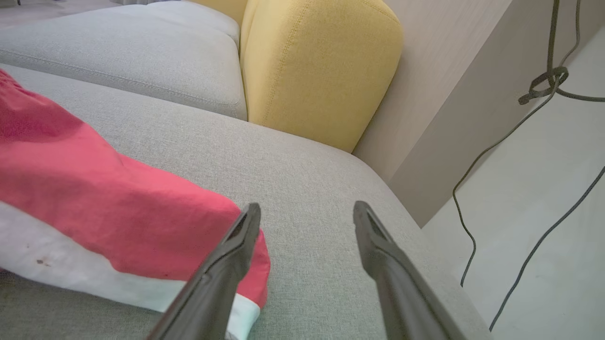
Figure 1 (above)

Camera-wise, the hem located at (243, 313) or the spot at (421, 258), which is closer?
hem located at (243, 313)
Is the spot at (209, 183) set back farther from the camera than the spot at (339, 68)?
no
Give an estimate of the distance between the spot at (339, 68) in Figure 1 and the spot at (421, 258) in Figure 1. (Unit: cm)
43.6
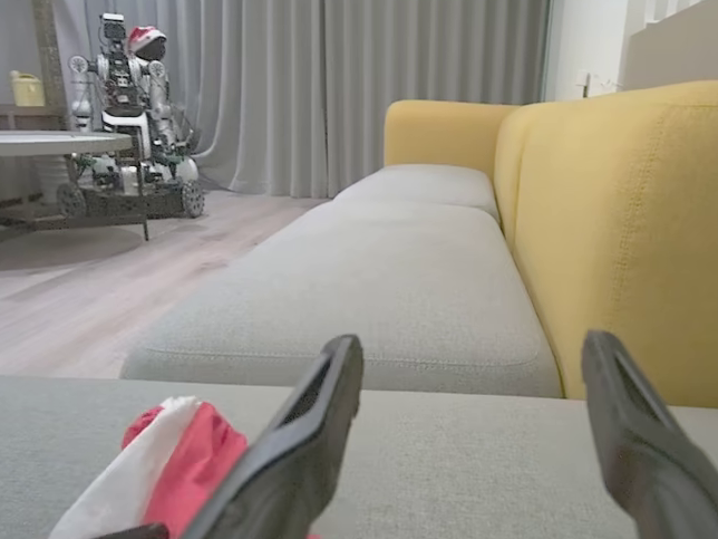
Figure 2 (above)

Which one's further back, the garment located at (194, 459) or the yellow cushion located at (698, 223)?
yellow cushion
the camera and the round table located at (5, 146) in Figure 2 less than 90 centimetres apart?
no
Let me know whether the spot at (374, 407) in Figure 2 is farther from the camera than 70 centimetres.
no
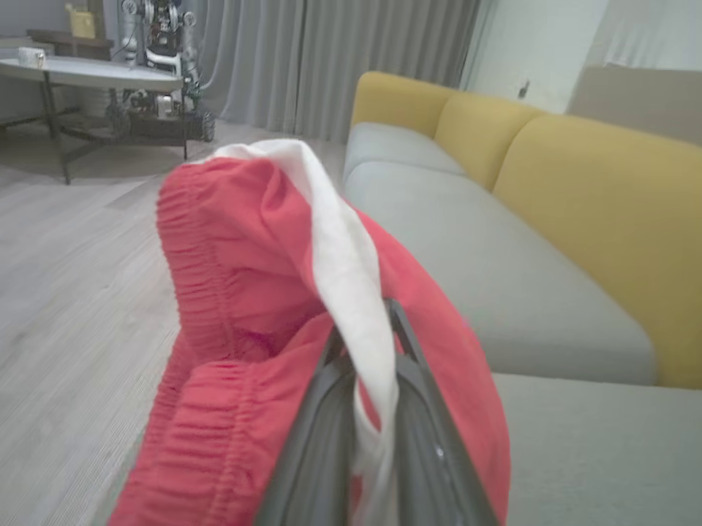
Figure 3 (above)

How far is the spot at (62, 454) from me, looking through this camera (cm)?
62.7
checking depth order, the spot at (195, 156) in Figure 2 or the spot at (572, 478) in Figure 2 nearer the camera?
spot at (572, 478) in Figure 2
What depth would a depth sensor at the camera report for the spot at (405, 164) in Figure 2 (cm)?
299.5
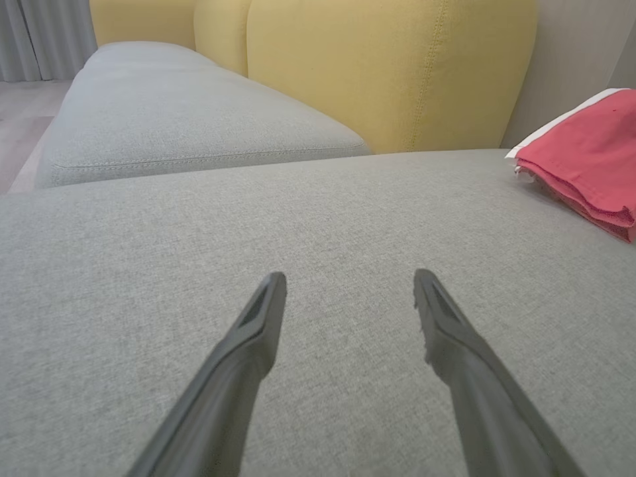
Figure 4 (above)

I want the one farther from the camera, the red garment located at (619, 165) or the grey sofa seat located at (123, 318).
red garment
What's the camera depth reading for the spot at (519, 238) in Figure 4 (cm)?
24.6
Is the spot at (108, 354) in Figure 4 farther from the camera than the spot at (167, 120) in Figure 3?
no
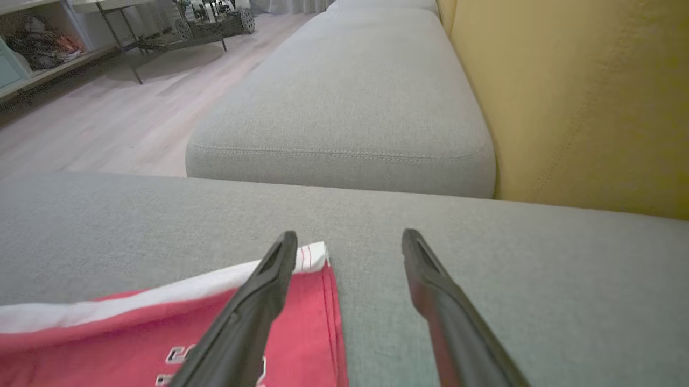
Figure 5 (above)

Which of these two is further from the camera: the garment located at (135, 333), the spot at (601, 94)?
spot at (601, 94)
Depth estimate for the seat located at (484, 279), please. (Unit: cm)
19.7
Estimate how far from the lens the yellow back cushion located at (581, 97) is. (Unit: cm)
29.5
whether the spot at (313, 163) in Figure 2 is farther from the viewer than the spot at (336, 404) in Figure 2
yes
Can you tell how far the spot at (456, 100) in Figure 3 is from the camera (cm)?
234.3
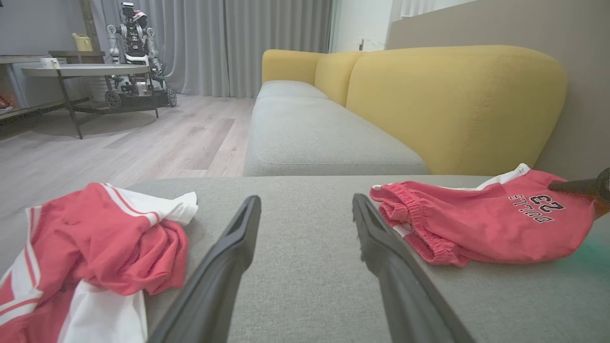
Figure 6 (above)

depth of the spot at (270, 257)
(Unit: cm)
26.8
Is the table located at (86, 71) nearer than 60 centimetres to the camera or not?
no
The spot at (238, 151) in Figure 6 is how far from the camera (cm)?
159.6
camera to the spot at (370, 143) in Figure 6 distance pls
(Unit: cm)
75.2
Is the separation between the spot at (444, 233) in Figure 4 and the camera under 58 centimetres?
yes
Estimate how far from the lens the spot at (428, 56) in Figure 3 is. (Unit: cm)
327.5
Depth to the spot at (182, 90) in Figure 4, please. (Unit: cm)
72.9
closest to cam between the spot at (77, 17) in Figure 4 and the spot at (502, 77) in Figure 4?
spot at (502, 77) in Figure 4
